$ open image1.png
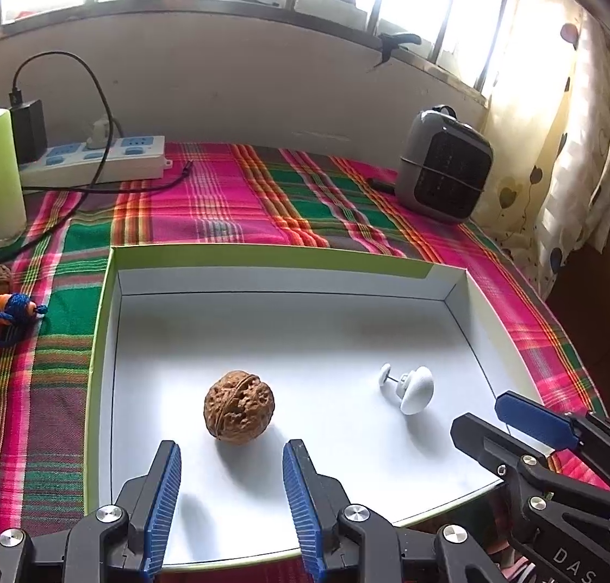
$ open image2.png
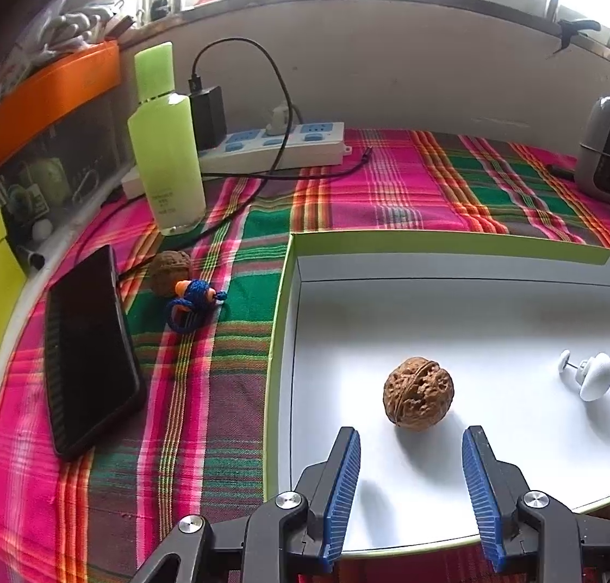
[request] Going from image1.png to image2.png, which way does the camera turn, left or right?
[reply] Left
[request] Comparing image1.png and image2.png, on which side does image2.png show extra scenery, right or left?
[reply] Left
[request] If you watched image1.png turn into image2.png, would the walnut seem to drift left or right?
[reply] Right
